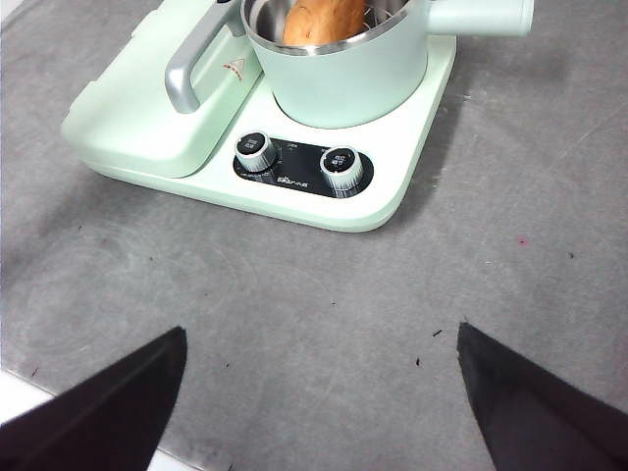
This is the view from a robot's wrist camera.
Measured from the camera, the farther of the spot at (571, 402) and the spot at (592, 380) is the spot at (592, 380).
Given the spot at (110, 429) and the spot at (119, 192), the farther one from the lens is the spot at (119, 192).
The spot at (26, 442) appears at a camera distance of 70 mm.
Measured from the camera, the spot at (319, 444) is 319 mm away.
